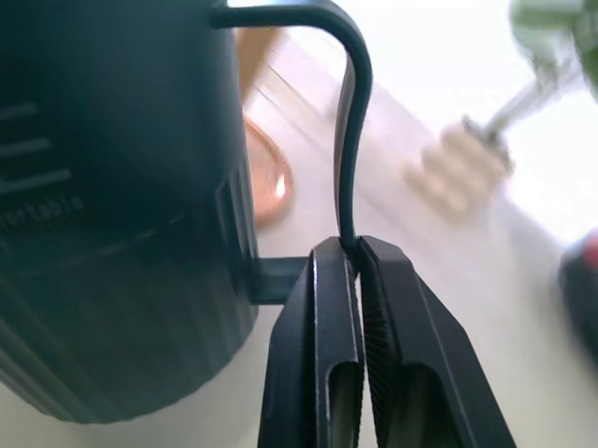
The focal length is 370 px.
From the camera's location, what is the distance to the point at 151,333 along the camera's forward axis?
87 mm

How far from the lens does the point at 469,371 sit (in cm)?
5.9

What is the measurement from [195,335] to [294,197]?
20.6 cm

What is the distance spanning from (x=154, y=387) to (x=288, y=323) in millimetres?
59

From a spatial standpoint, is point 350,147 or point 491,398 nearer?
point 491,398

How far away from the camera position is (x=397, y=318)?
2.52 inches

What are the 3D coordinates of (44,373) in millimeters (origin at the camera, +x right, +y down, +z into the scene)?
(-60, 36, 88)

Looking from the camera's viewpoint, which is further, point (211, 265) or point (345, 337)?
point (211, 265)

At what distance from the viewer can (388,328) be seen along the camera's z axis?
0.063 m

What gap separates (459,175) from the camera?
0.372 metres

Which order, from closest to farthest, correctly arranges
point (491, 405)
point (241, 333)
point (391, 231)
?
point (491, 405) → point (241, 333) → point (391, 231)

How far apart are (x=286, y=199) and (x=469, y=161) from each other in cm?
20.4

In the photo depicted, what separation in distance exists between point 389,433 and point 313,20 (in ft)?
0.244

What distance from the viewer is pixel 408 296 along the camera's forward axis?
68 millimetres

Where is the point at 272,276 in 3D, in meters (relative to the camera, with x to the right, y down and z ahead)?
(-0.007, 0.016, 0.111)

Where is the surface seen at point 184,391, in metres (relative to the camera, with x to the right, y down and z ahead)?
(-0.033, 0.051, 0.111)

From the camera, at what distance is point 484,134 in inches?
15.20

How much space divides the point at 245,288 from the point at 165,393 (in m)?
0.039

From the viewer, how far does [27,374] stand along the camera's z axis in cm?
8.9

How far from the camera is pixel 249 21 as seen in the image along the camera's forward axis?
6.5 centimetres

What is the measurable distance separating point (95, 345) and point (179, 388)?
0.035 metres

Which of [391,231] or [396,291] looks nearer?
[396,291]

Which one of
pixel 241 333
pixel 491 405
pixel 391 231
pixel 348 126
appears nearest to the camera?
pixel 491 405
